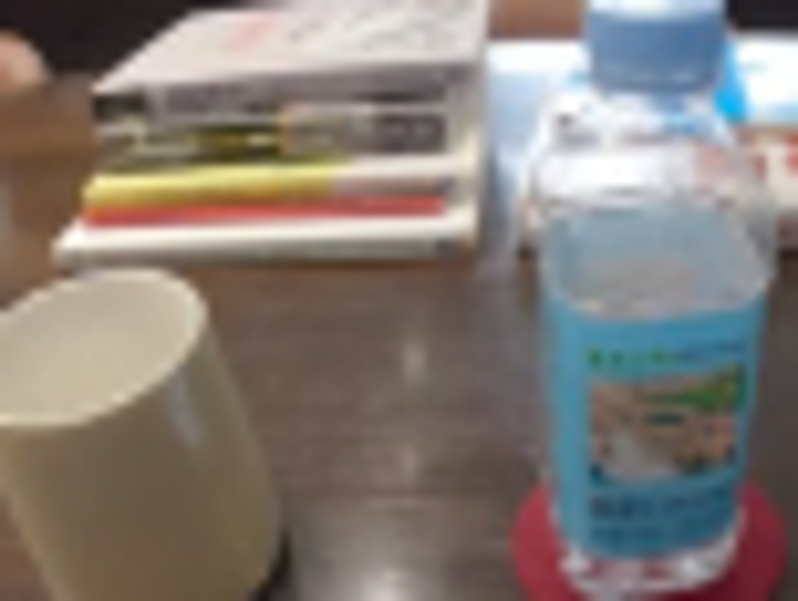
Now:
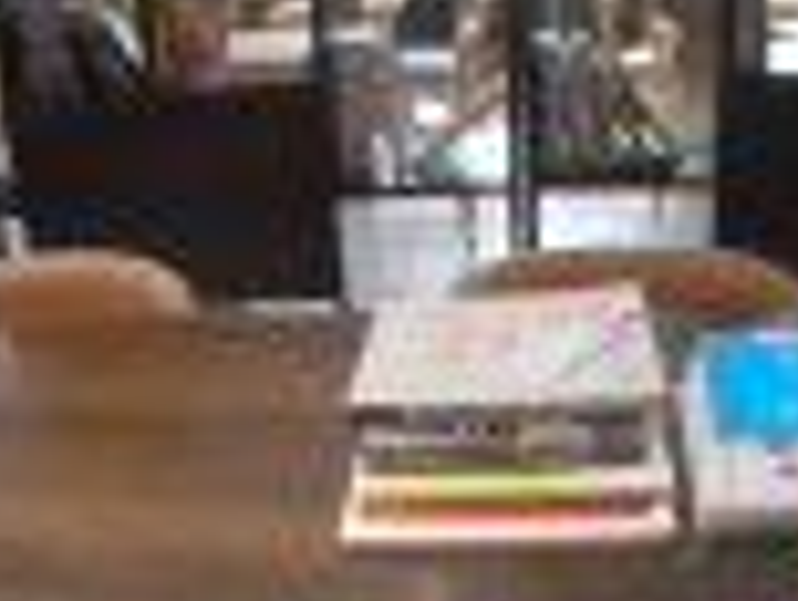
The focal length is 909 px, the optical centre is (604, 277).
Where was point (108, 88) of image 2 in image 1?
out of view
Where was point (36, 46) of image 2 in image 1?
out of view
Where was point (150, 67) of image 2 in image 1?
out of view
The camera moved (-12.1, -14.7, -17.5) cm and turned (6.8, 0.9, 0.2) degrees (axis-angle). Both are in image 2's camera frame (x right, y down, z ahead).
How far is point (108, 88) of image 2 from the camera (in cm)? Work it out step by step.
Same point in image 1: out of view, so can't triangulate
Estimated depth ≈ 165.1 cm
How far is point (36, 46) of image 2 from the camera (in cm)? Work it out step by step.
Same point in image 1: out of view, so can't triangulate
Estimated depth ≈ 157.4 cm
